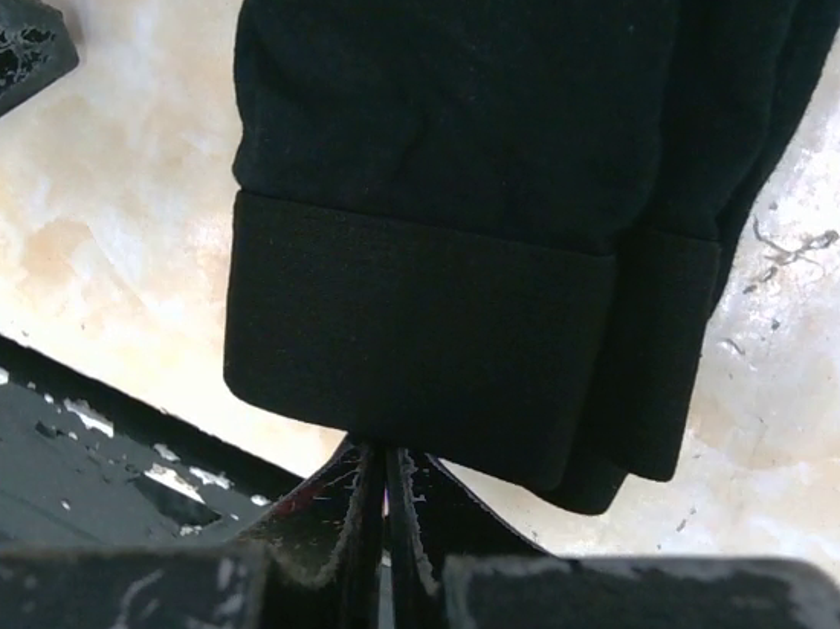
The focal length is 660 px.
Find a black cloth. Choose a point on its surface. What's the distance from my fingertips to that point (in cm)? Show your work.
Where the fingertips would meet: pixel (387, 420), depth ~ 14.9 cm
Black cloth: pixel (524, 118), depth ~ 9.7 cm
Ahead = object depth - fingertip depth = 9.7 - 14.9 = -5.2 cm
Right of the fingertips ~ 2.1 cm
Down from the fingertips ~ -5.1 cm
Straight-line distance = sqrt(ahead**2 + right**2 + down**2) = sqrt((-5.2)**2 + 2.1**2 + (-5.1)**2) = 7.6 cm
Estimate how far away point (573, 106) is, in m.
0.094
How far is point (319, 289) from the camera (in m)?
0.112
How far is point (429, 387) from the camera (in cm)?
10.9
